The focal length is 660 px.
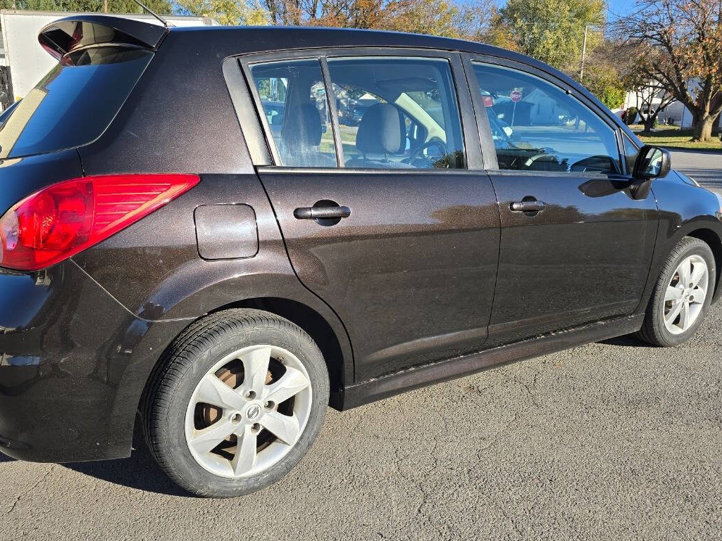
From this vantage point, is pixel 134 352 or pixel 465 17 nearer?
pixel 134 352

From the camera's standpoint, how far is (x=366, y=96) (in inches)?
116

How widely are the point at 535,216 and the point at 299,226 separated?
126 centimetres

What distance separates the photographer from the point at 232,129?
2.42m

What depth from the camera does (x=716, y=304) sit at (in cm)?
527

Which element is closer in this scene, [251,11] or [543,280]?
[543,280]

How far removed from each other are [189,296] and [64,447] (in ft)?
2.28

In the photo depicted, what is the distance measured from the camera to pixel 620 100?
62.1 meters

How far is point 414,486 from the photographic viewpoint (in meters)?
2.68

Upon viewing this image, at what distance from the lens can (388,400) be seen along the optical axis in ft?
11.3

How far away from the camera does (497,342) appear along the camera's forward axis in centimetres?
326

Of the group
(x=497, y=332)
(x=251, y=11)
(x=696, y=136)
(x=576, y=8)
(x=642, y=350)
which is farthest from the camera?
(x=576, y=8)

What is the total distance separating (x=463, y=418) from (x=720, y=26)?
2978 centimetres

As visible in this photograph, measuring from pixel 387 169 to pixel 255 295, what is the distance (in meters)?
0.85

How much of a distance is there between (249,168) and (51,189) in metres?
0.68

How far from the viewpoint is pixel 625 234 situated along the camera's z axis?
359 centimetres

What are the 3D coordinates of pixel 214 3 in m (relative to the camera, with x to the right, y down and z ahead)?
(-10.44, -19.02, 47.06)

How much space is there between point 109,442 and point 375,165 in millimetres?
1526

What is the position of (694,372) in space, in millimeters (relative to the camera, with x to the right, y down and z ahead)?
(1930, 593, 3896)

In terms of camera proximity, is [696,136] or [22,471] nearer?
[22,471]

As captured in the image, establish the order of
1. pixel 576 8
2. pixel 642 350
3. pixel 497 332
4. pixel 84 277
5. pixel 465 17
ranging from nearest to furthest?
pixel 84 277 → pixel 497 332 → pixel 642 350 → pixel 465 17 → pixel 576 8

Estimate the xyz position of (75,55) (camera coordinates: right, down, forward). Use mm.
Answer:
(-1193, -895, 2725)

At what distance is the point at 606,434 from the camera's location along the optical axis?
3.14 meters
